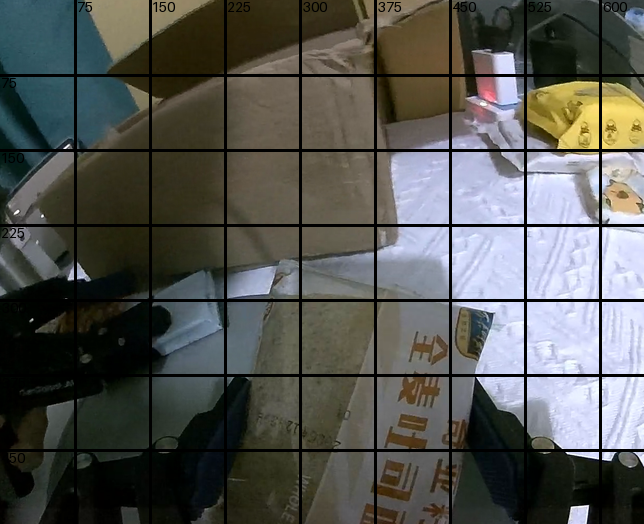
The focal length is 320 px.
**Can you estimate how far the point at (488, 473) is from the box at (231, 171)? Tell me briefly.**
Around 163 mm.

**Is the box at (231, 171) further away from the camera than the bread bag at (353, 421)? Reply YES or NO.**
YES

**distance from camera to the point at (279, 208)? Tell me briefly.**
Around 160 mm.

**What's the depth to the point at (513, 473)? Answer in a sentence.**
The camera is 55 mm from the point at (513, 473).

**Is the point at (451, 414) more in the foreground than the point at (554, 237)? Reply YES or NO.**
YES

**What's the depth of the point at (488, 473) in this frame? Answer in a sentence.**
It's 68 mm away.

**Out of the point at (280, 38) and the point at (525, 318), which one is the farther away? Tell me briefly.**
Probably the point at (280, 38).

